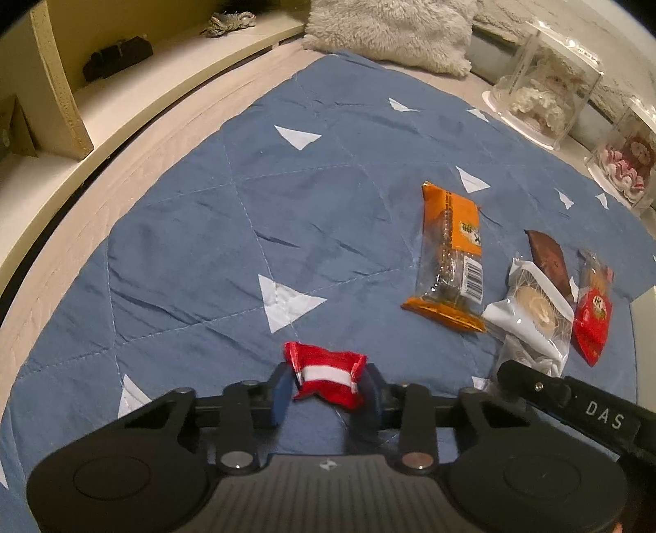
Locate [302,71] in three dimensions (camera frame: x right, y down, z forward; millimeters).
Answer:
(-32, -289, 309)

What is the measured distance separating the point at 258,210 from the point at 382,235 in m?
0.09

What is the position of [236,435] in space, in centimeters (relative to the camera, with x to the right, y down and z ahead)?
(-2.3, 3.5, 7.0)

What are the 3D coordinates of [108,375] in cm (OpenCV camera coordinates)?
(-12.3, 4.3, 13.6)

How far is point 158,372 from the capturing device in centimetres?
14.5

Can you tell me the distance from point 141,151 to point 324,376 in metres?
0.27

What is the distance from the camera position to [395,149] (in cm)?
27.1

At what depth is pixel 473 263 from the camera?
7.81 inches

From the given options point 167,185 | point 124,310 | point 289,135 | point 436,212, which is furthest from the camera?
point 289,135

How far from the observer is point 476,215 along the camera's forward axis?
0.23 metres

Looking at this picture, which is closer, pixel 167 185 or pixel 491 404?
pixel 491 404

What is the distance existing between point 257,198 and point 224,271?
65 mm

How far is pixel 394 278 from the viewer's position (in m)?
0.21

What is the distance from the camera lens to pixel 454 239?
20.4 centimetres

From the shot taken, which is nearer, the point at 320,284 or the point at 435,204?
the point at 320,284

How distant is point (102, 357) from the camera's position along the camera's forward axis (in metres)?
0.14

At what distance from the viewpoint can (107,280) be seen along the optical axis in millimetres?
160

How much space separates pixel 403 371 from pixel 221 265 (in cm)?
12.9

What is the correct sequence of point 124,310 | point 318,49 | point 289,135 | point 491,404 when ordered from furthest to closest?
point 318,49, point 289,135, point 124,310, point 491,404

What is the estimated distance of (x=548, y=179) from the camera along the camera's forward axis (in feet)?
1.07

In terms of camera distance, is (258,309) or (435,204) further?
(435,204)

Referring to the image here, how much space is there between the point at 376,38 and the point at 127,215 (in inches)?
18.37

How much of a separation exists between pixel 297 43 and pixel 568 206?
50.7cm
